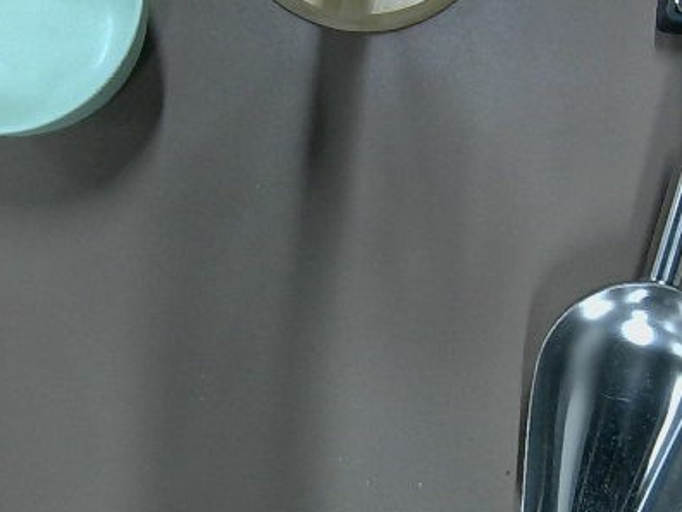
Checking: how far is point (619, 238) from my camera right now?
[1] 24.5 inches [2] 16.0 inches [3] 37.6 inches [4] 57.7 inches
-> [2]
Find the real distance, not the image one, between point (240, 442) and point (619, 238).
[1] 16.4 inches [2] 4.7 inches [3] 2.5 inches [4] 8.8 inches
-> [4]
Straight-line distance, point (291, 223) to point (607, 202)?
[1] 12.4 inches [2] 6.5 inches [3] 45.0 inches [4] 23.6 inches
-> [2]
